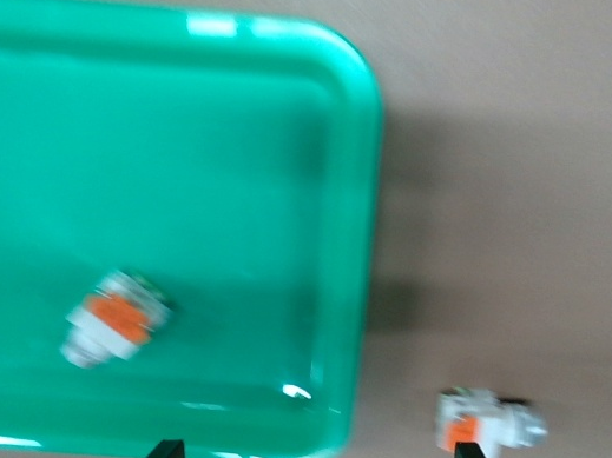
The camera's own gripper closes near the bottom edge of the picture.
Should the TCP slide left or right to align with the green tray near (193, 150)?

left

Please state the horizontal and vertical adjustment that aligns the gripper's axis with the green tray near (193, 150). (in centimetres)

left: 7.4 centimetres; up: 12.4 centimetres

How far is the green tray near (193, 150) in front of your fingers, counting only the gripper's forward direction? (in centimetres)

around 9.1 centimetres

